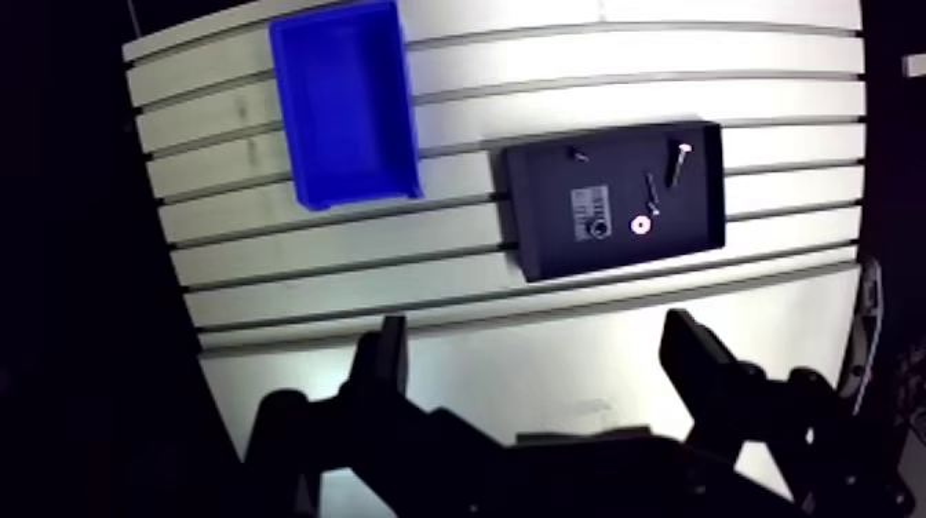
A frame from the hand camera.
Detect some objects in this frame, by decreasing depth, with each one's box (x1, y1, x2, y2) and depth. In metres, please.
- black tray: [503, 121, 726, 281], 0.485 m
- blue plastic bin: [270, 0, 422, 209], 0.455 m

